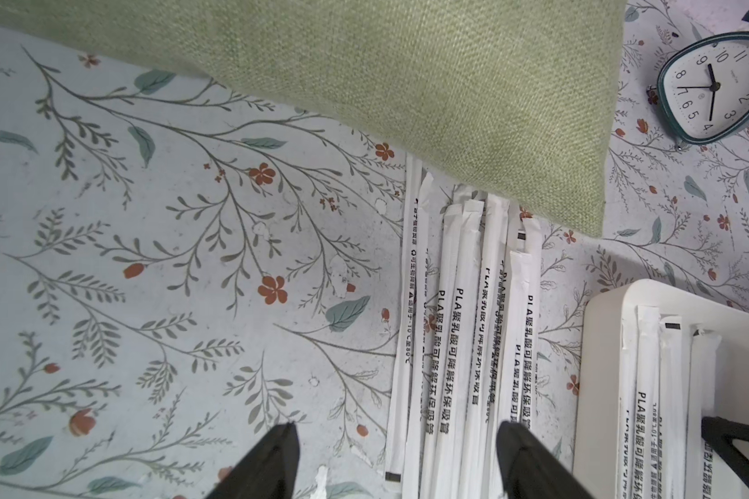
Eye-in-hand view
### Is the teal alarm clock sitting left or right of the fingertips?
Hmm, right.

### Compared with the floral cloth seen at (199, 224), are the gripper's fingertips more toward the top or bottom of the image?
The gripper's fingertips are nearer the bottom of the image than the floral cloth seen at (199, 224).

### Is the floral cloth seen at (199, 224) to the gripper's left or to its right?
Left, I think.

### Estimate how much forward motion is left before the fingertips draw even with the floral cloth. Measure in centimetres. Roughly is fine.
Roughly 12 cm.

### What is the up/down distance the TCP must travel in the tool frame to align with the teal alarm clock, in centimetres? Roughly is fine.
Around 11 cm up, I think.

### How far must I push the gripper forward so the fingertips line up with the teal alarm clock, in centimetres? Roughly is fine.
It's 24 cm.

